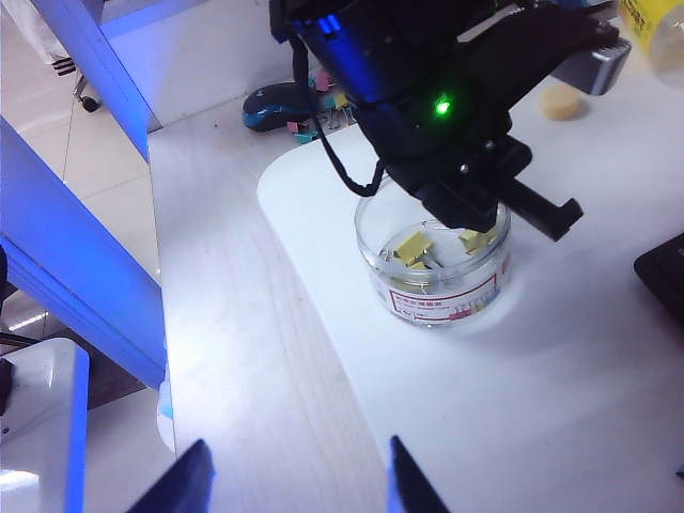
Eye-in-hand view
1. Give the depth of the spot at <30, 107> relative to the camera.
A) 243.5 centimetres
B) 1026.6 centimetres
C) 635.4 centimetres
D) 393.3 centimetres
A)
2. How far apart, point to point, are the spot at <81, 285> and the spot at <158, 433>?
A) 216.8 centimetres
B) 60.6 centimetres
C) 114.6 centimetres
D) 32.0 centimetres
B)
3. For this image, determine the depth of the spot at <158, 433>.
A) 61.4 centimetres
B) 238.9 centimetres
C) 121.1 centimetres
C)
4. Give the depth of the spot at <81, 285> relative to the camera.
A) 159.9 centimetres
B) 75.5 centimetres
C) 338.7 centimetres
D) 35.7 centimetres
B)
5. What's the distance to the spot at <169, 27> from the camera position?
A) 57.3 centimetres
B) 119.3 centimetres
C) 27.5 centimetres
A)
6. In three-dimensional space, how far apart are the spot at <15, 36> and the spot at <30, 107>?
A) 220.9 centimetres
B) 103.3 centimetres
B)
